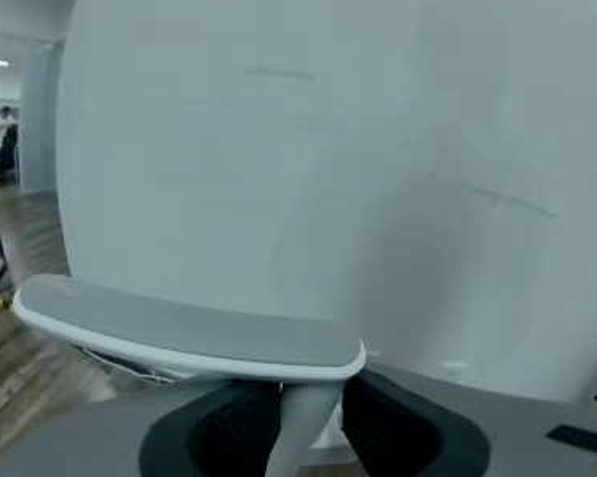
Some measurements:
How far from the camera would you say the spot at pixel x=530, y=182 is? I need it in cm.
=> About 40 cm.
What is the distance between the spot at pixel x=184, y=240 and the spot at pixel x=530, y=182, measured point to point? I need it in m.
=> The distance is about 0.82 m.
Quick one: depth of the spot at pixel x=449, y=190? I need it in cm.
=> Close to 44 cm.
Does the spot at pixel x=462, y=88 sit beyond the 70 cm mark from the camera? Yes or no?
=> no
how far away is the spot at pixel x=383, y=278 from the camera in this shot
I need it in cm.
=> I'd estimate 52 cm.
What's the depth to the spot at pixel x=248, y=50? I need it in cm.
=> 41 cm.
